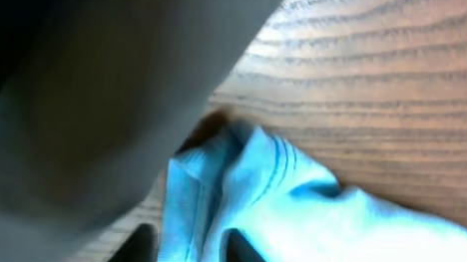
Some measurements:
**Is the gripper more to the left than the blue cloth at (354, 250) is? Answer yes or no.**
yes

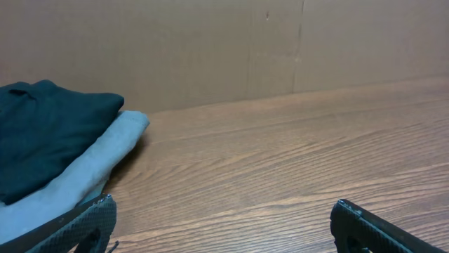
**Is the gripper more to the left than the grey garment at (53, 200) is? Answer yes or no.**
no

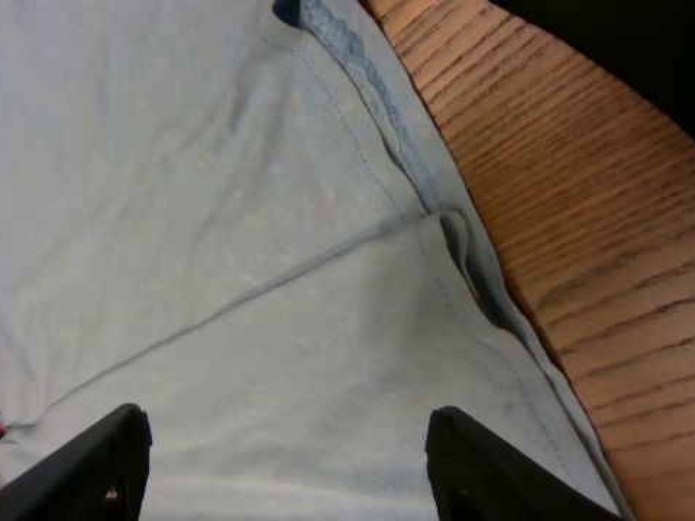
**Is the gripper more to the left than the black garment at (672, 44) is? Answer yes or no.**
yes

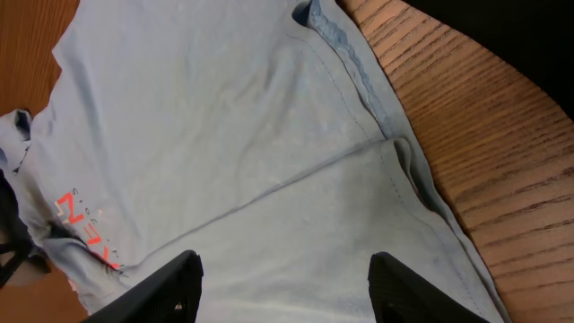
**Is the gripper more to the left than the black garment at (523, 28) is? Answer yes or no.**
yes

